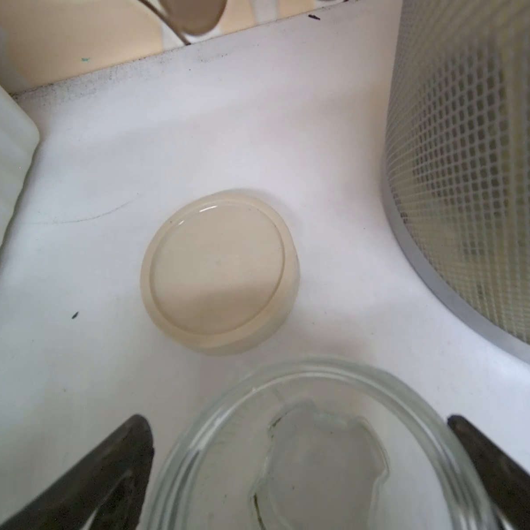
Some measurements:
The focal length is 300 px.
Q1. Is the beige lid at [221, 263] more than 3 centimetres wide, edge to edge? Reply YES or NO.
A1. YES

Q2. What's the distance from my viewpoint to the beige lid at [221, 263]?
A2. approx. 16.6 centimetres

